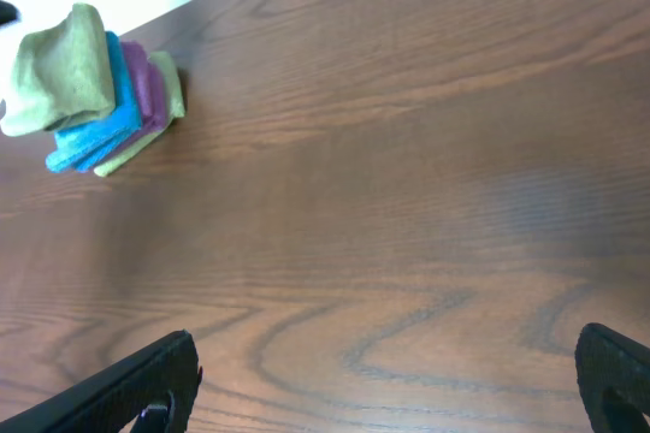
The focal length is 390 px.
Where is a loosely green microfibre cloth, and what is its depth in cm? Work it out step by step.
Location: (59, 92)
Edges: (44, 30), (60, 127)
Apparent size = √((60 - 44)² + (127 - 30)²) = 98 px
True size ≈ 11.6 cm
Depth = focal length · true size / apparent size = 390 · 11.6 / 98 = 46.2 cm
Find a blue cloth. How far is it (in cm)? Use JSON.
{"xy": [86, 142], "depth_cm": 48.3}
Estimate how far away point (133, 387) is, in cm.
7.4
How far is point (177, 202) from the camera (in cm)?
46.5
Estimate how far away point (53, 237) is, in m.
0.550
